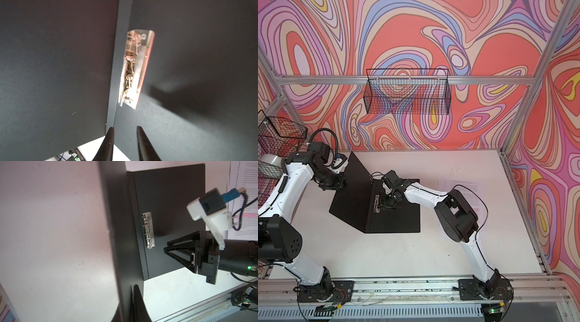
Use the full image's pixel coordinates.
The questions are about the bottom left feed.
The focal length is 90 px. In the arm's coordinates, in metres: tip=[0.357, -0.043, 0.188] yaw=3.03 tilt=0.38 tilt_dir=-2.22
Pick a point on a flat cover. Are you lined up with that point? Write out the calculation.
Flat cover: pixel (174, 189)
Spot straight below the gripper: (116, 250)
Error right in the picture ≈ 0.175 m
Error up in the picture ≈ 0.166 m
Picture right, in the arm's axes = (cos(yaw), sin(yaw)) = (cos(3.03), sin(3.03)) = (-0.994, 0.111)
Picture up, in the arm's axes = (-sin(yaw), cos(yaw)) = (-0.111, -0.994)
Move = error right × picture right + error up × picture up = 0.175 × (-0.994, 0.111) + 0.166 × (-0.111, -0.994) = (-0.192, -0.146) m
Target = tip + move = (0.357, -0.043) + (-0.192, -0.146) = (0.165, -0.189) m
Distance to move = √((-0.192)² + (-0.146)²) = 0.241 m
Lined up (within 0.02 m)? 0.241 ≥ 0.02, so no
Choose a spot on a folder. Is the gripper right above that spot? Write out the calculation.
Folder: pixel (167, 202)
Spot straight below the gripper: (116, 250)
Error right in the picture ≈ 0.155 m
Error up in the picture ≈ 0.129 m
Picture right, in the arm's axes = (cos(yaw), sin(yaw)) = (cos(3.03), sin(3.03)) = (-0.994, 0.111)
Picture up, in the arm's axes = (-sin(yaw), cos(yaw)) = (-0.111, -0.994)
Move = error right × picture right + error up × picture up = 0.155 × (-0.994, 0.111) + 0.129 × (-0.111, -0.994) = (-0.168, -0.111) m
Target = tip + move = (0.357, -0.043) + (-0.168, -0.111) = (0.189, -0.154) m
Distance to move = √((-0.168)² + (-0.111)²) = 0.201 m
Lined up (within 0.02 m)? 0.201 ≥ 0.02, so no
